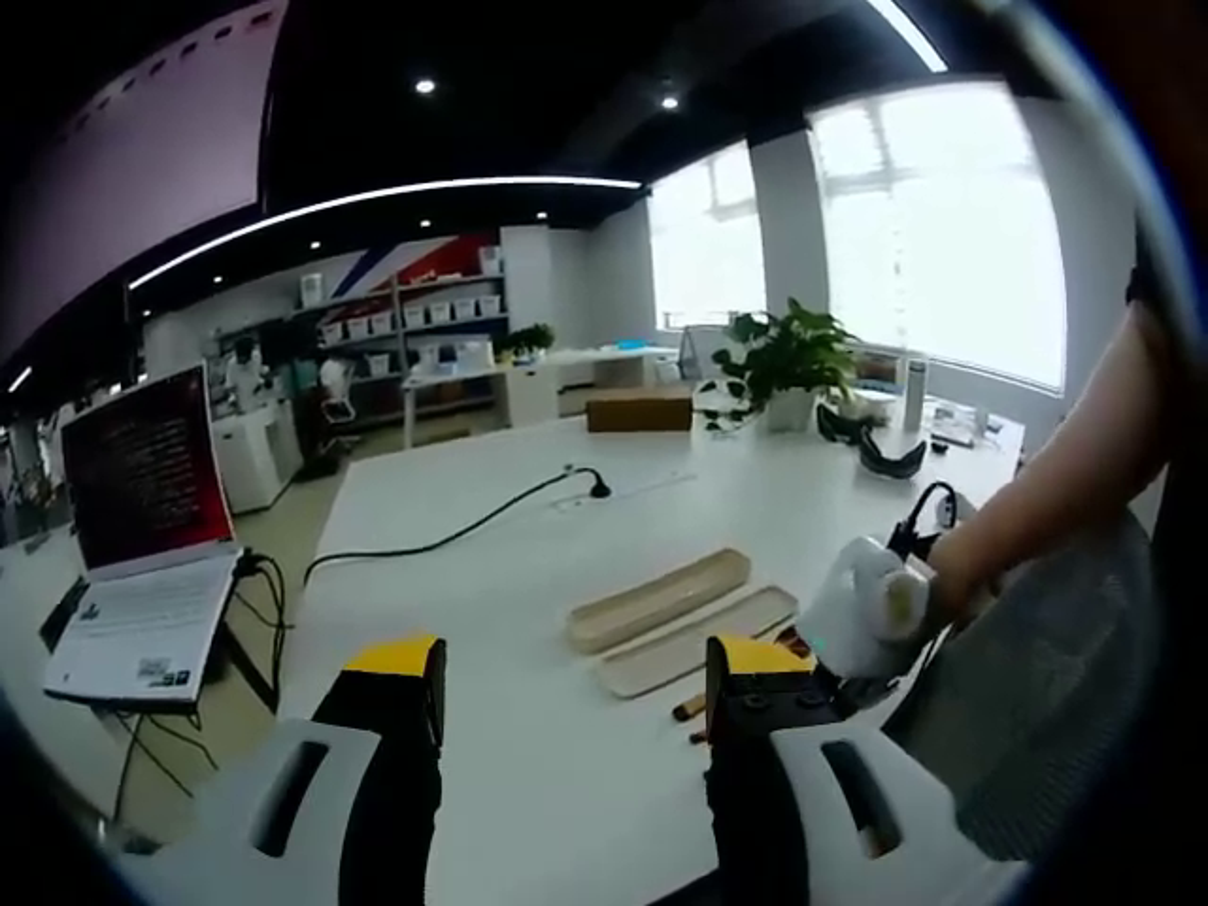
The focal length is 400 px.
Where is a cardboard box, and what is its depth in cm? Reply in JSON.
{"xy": [635, 406], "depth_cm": 111.5}
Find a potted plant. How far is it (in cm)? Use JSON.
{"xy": [799, 357], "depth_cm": 96.0}
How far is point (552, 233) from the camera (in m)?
5.607
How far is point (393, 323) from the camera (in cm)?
498.0
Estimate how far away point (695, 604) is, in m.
0.431
